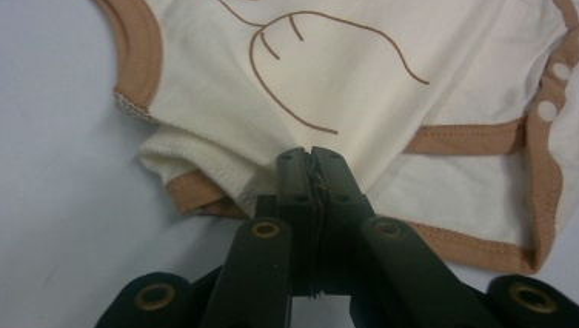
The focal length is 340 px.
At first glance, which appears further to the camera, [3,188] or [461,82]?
[461,82]

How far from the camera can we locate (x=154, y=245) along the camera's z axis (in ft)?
0.329

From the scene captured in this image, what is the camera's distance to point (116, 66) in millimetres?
122

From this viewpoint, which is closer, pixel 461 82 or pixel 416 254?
pixel 416 254

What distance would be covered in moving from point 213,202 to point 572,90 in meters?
0.166

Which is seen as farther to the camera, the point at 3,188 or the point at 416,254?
the point at 3,188

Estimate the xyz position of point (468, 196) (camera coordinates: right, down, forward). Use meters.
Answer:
(0.066, 0.012, 0.125)

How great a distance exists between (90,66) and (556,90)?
19.5cm

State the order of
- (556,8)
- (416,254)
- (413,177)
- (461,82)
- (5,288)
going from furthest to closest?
(556,8) > (461,82) > (413,177) > (5,288) > (416,254)

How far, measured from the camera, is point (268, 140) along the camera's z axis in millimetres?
99

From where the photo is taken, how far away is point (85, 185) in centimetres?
10.4

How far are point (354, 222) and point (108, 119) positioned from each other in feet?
0.300

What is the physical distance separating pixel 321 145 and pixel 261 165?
0.022 m

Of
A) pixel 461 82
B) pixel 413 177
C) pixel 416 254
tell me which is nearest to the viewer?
pixel 416 254

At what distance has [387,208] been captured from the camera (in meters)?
0.117

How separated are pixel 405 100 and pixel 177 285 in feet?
0.372

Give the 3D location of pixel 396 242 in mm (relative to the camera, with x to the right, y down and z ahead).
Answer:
(21, 16, 68)

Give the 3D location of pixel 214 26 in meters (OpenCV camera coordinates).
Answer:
(-0.030, -0.054, 0.131)

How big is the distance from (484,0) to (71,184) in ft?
0.661

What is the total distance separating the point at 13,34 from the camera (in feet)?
0.400

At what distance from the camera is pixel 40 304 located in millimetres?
89

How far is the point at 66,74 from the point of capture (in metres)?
0.119

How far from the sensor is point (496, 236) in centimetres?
12.0
